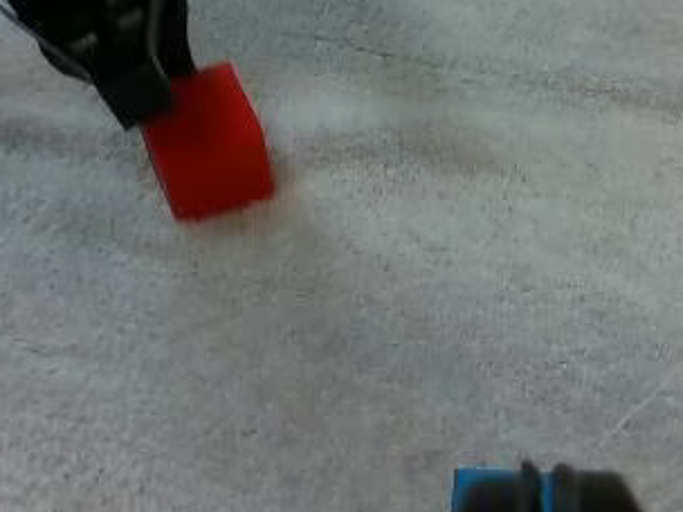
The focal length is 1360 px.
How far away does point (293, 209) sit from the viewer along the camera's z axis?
514 millimetres

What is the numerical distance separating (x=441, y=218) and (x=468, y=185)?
20mm

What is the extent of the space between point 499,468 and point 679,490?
2.15 inches

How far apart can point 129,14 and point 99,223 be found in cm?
10.1

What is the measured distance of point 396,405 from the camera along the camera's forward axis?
444 millimetres

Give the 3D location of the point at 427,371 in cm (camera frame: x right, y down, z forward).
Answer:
(2.8, 3.8, 45.2)

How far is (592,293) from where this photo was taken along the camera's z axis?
18.34 inches

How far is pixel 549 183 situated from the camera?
0.51 metres

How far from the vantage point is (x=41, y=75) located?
591 mm

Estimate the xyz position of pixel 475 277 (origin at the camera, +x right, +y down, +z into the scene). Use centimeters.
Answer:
(4.7, 0.8, 47.8)

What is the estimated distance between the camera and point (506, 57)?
0.56 m

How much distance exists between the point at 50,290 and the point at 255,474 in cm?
11.6

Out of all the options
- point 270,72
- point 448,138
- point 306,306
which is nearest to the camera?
point 306,306

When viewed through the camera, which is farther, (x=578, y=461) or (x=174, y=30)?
(x=174, y=30)

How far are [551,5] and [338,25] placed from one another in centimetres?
9.3

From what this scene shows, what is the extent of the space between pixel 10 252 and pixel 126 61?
100 millimetres

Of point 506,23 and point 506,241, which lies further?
point 506,23

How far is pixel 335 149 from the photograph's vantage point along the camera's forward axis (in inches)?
21.04

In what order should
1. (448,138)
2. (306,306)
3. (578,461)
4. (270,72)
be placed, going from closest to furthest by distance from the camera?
(578,461), (306,306), (448,138), (270,72)

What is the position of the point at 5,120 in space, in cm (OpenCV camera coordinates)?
(-13.6, -5.6, 57.3)

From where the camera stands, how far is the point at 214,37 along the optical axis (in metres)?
0.60

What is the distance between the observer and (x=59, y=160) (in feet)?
1.81
